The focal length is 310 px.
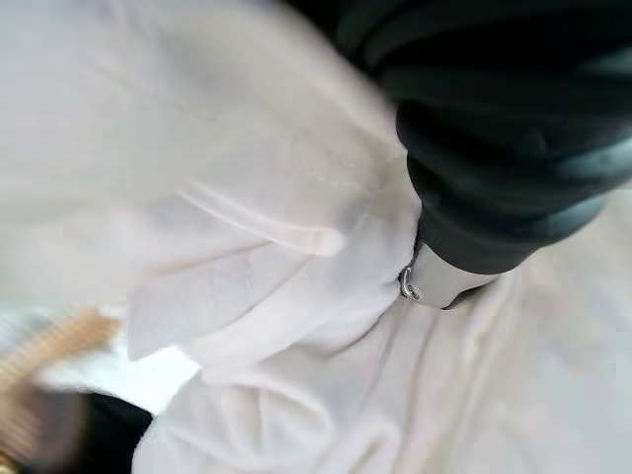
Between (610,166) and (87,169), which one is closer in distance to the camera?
(610,166)

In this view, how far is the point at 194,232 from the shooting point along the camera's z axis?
0.279ft

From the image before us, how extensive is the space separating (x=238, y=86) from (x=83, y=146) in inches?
1.85

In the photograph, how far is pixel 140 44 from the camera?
7.3 cm

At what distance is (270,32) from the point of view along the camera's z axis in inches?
2.57

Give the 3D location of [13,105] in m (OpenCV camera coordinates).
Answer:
(-0.076, -0.037, 0.075)

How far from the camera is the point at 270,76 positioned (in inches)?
3.02

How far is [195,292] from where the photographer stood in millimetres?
86

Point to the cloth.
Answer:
[227, 197]

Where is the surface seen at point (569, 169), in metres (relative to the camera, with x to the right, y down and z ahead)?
(0.046, -0.016, 0.059)

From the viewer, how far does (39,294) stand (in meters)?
0.11

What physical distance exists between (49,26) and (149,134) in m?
0.03

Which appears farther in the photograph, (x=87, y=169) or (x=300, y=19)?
(x=87, y=169)

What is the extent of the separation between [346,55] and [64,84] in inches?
2.72

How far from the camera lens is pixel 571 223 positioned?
7.9 cm

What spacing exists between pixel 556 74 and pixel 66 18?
9.7 centimetres

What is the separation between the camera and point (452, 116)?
62mm
